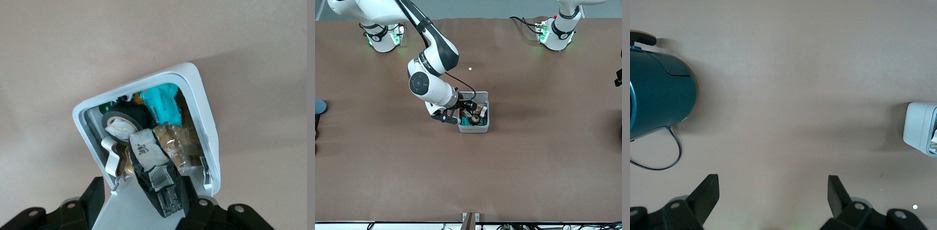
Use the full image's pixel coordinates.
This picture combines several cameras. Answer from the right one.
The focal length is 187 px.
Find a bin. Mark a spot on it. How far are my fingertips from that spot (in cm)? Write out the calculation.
Where the fingertips would meet: pixel (773, 187), depth ≈ 16.4 cm
Bin: pixel (916, 126), depth ≈ 55.6 cm
Forward = object depth − fingertip depth = 55.6 − 16.4 = 39.2 cm
Right of the fingertips ≈ 40.9 cm
Down from the fingertips ≈ -3.4 cm
Straight-line distance = √(forward² + right² + down²) = √(39.2² + 40.9² + (-3.4)²) = 56.8 cm
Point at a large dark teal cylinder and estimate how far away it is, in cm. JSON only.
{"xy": [659, 93], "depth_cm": 42.7}
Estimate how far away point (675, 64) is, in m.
0.534
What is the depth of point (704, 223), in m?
0.700
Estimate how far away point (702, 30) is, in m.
0.572
